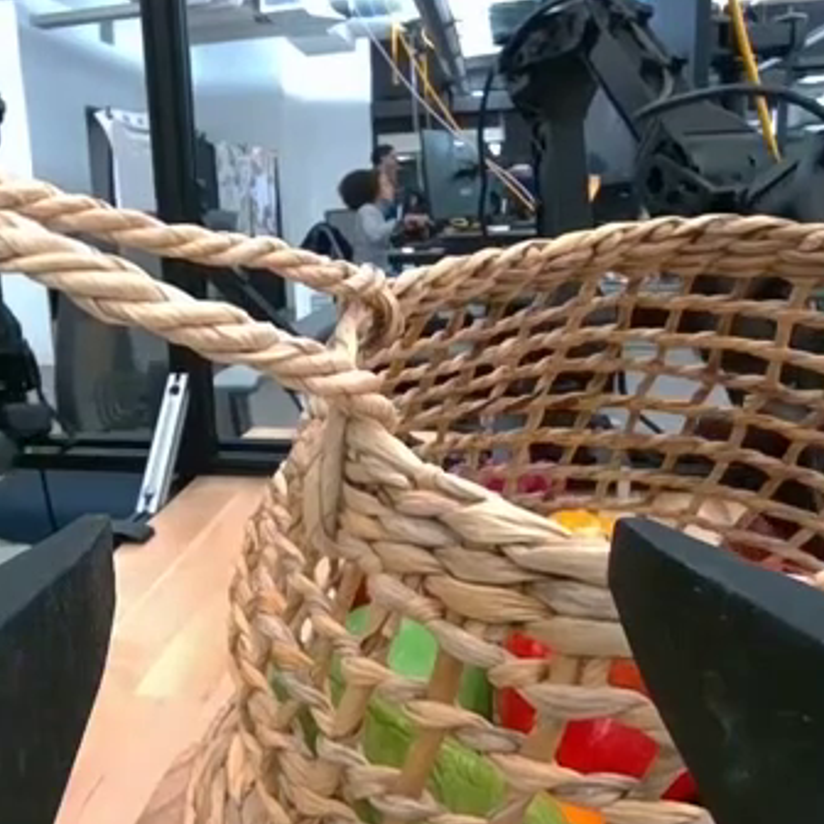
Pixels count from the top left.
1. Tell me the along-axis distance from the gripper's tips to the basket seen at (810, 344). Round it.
Approximately 0.26 meters.
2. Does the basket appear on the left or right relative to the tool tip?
Right.
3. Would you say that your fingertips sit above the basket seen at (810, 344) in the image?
No.
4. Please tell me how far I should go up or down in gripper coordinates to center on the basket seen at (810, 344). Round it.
0.04 meters down.
